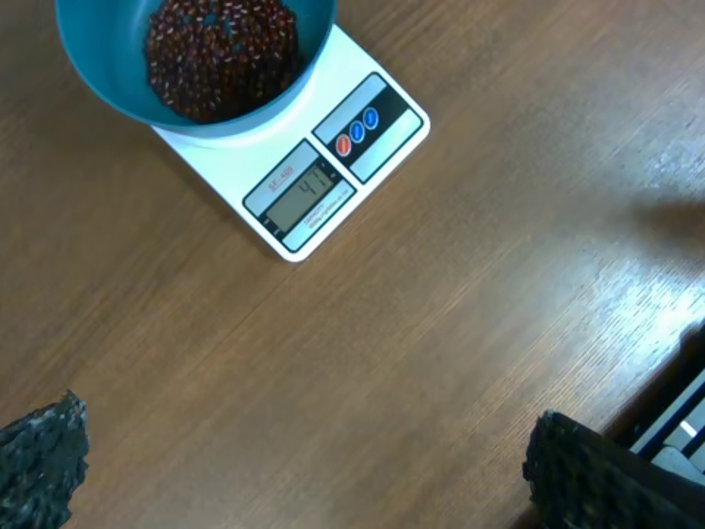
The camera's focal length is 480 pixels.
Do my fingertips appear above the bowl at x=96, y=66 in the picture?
No.

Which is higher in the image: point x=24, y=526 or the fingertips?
The fingertips.

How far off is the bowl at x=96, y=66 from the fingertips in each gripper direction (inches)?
Left 5.3 inches, up 2.1 inches, forward 9.7 inches.

